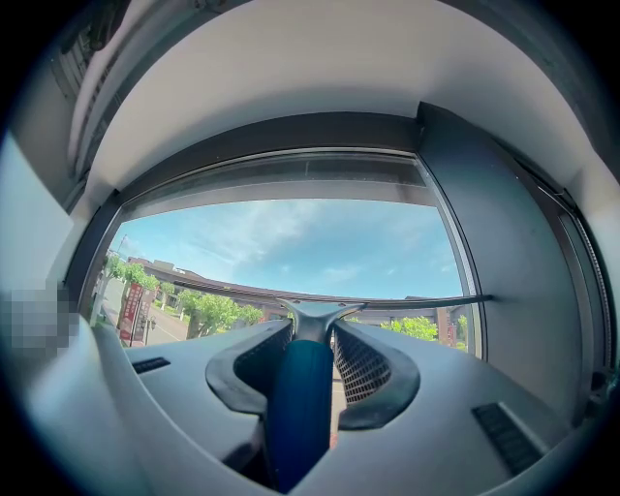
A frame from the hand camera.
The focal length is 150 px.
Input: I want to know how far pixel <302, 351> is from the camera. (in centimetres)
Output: around 8 cm
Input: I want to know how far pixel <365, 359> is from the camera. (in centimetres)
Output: around 7 cm
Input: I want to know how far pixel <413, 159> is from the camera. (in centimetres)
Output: around 27 cm
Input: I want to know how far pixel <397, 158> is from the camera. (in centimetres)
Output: around 28 cm
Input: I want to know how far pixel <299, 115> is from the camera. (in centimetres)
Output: around 28 cm
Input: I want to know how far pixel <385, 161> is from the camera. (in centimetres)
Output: around 29 cm
